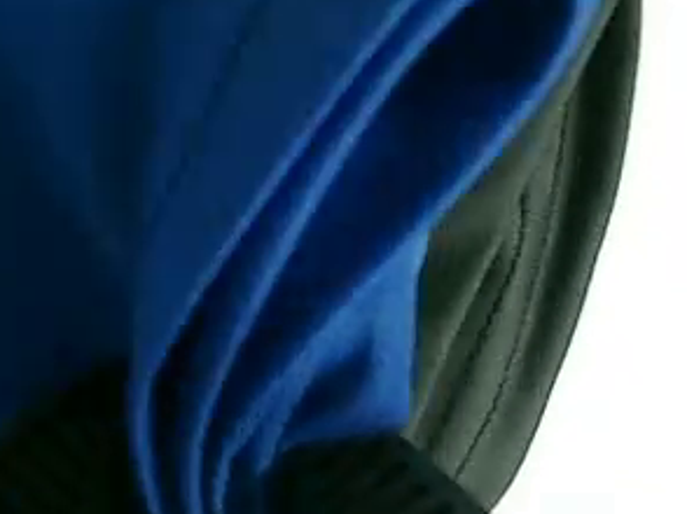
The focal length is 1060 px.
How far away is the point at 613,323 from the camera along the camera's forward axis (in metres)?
0.254

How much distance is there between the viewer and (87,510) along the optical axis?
102 mm

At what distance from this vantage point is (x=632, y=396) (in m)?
0.258

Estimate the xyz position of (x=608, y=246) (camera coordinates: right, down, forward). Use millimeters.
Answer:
(60, -3, 252)

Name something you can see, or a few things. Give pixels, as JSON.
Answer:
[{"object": "dark shirt", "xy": [545, 136]}]

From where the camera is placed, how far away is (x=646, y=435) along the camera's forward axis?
0.261 meters

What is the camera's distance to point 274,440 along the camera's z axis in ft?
0.367

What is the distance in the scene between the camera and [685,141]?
255 millimetres

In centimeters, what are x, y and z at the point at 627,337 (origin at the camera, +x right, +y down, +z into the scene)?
(6.5, 1.8, 25.6)

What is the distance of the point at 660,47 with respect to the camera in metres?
0.250

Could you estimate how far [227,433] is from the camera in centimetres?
10.7
